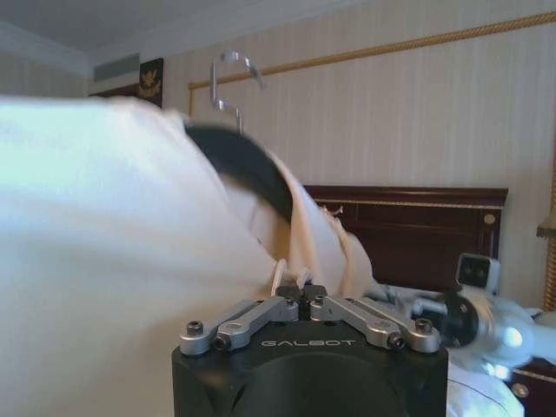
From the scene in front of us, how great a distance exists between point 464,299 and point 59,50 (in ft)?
13.655

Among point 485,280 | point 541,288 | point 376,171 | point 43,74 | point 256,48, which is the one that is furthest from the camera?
point 43,74

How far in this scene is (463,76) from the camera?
1.741 m

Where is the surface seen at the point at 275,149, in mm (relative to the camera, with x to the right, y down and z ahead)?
(-25, -432, 2340)

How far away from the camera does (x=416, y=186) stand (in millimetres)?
1857

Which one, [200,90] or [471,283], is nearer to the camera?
[471,283]

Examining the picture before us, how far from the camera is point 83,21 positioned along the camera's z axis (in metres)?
2.862

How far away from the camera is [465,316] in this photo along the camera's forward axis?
15.63 inches

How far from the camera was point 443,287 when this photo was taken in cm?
175.5

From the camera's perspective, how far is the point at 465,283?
450mm

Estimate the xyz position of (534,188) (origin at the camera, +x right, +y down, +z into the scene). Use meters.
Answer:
(1.191, -0.113, 1.585)

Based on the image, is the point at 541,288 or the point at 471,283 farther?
the point at 541,288

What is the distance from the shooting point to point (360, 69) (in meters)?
2.023

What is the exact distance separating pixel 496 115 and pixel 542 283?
0.822m

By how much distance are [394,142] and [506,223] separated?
69.3 centimetres

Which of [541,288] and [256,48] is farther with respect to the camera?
[256,48]

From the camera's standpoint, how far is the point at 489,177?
66.11 inches

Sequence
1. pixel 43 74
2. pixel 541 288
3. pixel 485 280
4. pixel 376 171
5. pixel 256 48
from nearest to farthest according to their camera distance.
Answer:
pixel 485 280
pixel 541 288
pixel 376 171
pixel 256 48
pixel 43 74

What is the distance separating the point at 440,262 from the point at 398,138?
27.97 inches

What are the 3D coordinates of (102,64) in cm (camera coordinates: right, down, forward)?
(-180.3, -151.0, 345.2)

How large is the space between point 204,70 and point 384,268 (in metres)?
2.005

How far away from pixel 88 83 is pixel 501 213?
3904 mm

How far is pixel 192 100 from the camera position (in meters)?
2.752
